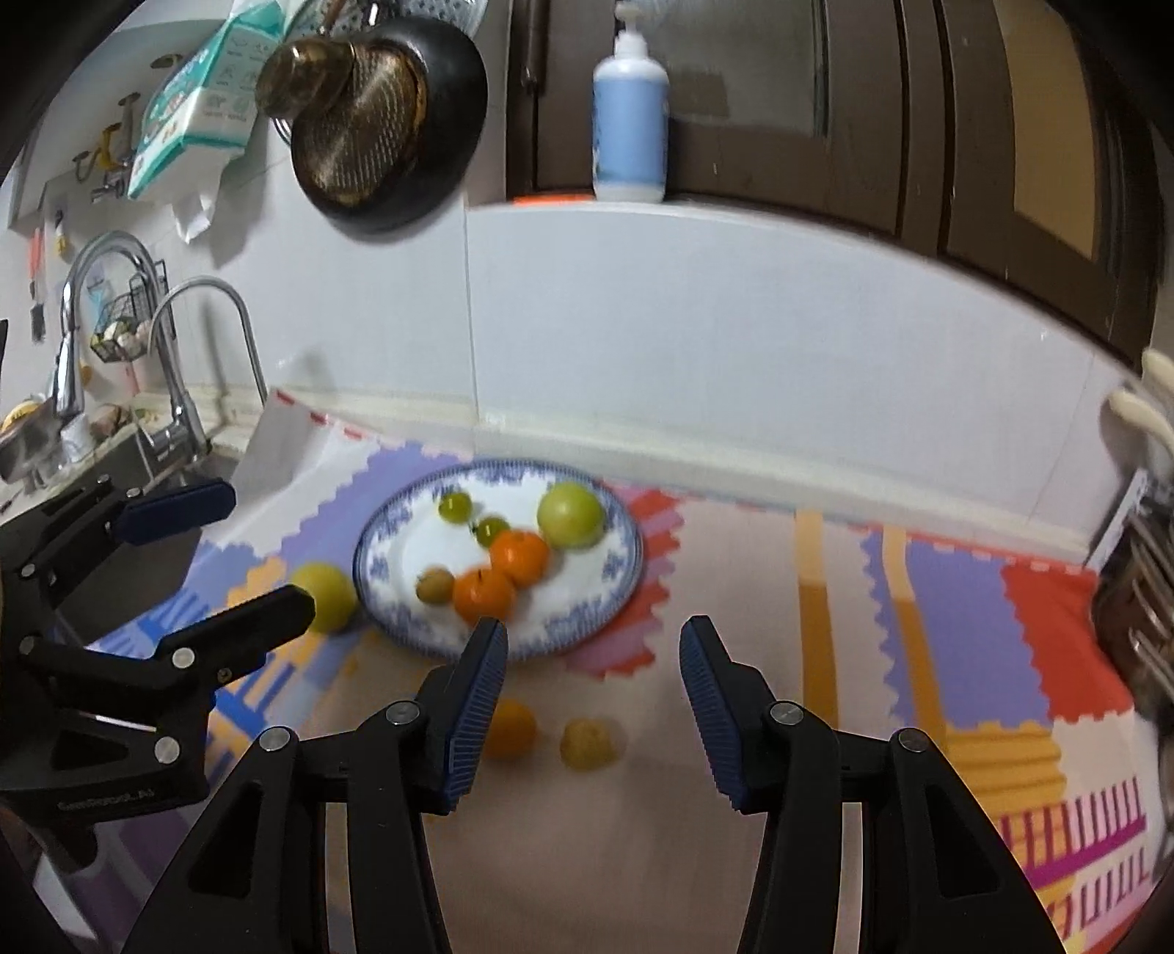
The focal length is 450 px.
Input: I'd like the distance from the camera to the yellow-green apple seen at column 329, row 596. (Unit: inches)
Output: Estimated at 9.7 inches.
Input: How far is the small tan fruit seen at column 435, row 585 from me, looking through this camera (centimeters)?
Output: It's about 27.9 centimeters away.
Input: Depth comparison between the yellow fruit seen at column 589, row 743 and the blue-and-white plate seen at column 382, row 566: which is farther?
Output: The blue-and-white plate is the farther one.
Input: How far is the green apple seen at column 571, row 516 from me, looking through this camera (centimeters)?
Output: That's 31.8 centimeters.
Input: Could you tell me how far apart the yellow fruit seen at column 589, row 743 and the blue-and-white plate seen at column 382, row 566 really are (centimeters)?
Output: Roughly 20.3 centimeters.
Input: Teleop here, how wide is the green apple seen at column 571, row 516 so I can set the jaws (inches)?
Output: Looks like 2.0 inches.
